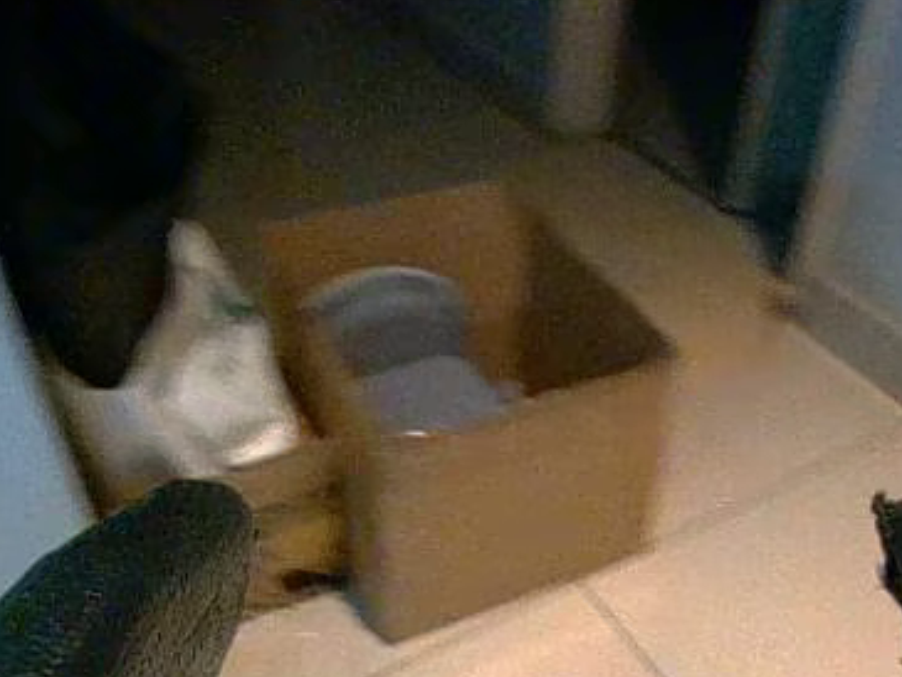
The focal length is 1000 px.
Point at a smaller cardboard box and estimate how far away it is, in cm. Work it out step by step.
Pixel: (507, 507)
Endpoints: (327, 434), (653, 328)
Size in the image = √((653 - 327)² + (434 - 328)²) = 343 px
Physical size ≈ 31.3 cm
Depth = focal length · physical size / size in the image = 1000 · 31.3 / 343 = 91.3 cm
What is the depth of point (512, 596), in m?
1.008
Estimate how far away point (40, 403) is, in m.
0.619
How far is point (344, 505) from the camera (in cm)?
94.4
